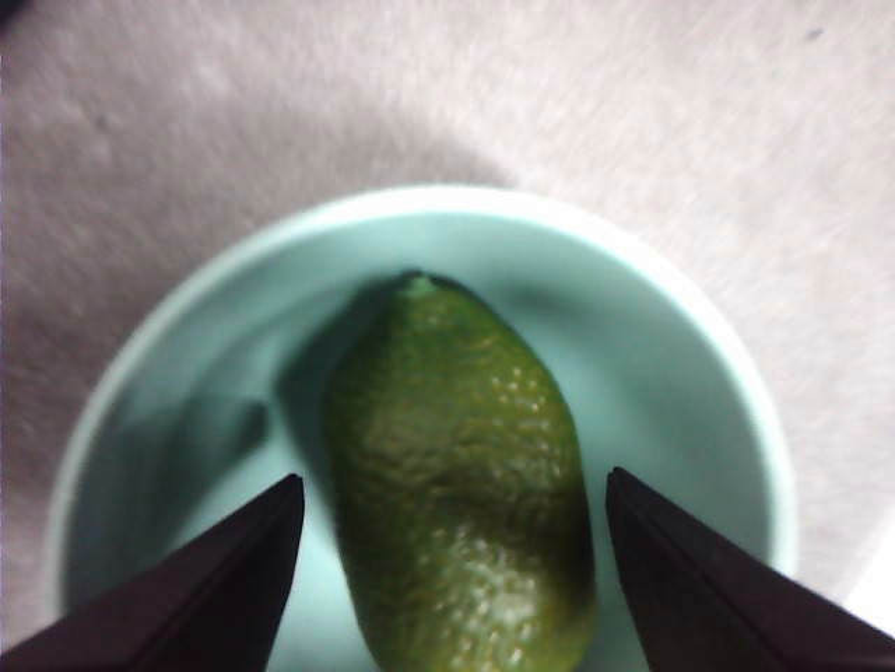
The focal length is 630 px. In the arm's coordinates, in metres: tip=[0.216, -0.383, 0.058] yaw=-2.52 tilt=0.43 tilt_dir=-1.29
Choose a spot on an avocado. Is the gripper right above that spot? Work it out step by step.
Avocado: at (463, 475)
Where the gripper would land: (463, 489)
Error right in the picture ≈ -0.002 m
Error up in the picture ≈ 0.005 m
Picture right, in the arm's axes = (cos(yaw), sin(yaw)) = (cos(-2.52), sin(-2.52)) = (-0.813, -0.582)
Picture up, in the arm's axes = (-sin(yaw), cos(yaw)) = (0.582, -0.813)
Move = error right × picture right + error up × picture up = -0.002 × (-0.813, -0.582) + 0.005 × (0.582, -0.813) = (0.005, -0.003) m
Goal = tip + move = (0.216, -0.383) + (0.005, -0.003) = (0.221, -0.386) m
Length of the move = √(0.005² + (-0.003)²) = 0.006 m
Lined up (within 0.02 m)? 0.006 < 0.02, so yes
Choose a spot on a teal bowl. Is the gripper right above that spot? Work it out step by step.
Teal bowl: at (169, 317)
Where the gripper would land: (463, 489)
Error right in the picture ≈ -0.048 m
Error up in the picture ≈ 0.032 m
Picture right, in the arm's axes = (cos(yaw), sin(yaw)) = (cos(-2.52), sin(-2.52)) = (-0.813, -0.582)
Picture up, in the arm's axes = (-sin(yaw), cos(yaw)) = (0.582, -0.813)
Move = error right × picture right + error up × picture up = -0.048 × (-0.813, -0.582) + 0.032 × (0.582, -0.813) = (0.058, 0.002) m
Goal = tip + move = (0.216, -0.383) + (0.058, 0.002) = (0.274, -0.381) m
Length of the move = √(0.058² + 0.002²) = 0.058 m
Lined up (within 0.02 m)? 0.058 ≥ 0.02, so no
